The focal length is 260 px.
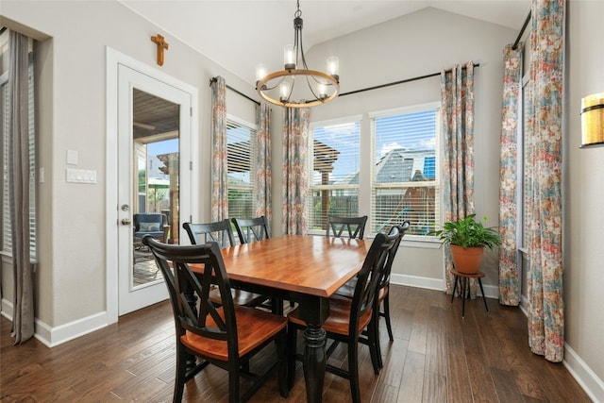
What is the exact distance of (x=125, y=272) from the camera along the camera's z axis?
259 centimetres

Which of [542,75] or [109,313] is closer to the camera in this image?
[542,75]

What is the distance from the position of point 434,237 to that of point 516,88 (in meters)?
1.93

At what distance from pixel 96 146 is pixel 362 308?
2.59 metres

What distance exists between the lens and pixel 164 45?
286cm

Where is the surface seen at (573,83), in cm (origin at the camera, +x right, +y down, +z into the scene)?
(187, -81, 180)

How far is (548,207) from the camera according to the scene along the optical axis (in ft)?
6.07

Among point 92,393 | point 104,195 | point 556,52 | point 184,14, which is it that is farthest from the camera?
point 184,14

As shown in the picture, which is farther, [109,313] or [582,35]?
[109,313]

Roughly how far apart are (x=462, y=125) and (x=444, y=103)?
35 cm

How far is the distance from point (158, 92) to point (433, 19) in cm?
359

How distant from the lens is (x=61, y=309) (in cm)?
212

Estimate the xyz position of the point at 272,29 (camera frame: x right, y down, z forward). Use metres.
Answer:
(-0.43, -2.47, 3.76)

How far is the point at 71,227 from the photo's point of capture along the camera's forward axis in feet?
7.16

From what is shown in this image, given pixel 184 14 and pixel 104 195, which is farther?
pixel 184 14

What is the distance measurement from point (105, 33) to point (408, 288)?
170 inches

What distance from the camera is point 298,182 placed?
4238mm

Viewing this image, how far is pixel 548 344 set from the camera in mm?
1852

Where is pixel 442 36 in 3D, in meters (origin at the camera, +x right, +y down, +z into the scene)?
(1.83, -2.15, 3.41)

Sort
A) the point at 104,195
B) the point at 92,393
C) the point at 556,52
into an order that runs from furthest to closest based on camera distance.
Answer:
the point at 104,195 → the point at 556,52 → the point at 92,393

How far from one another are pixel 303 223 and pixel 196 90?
2405 millimetres

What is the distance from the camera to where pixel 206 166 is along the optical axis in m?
3.54

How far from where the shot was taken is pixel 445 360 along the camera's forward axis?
6.22 feet
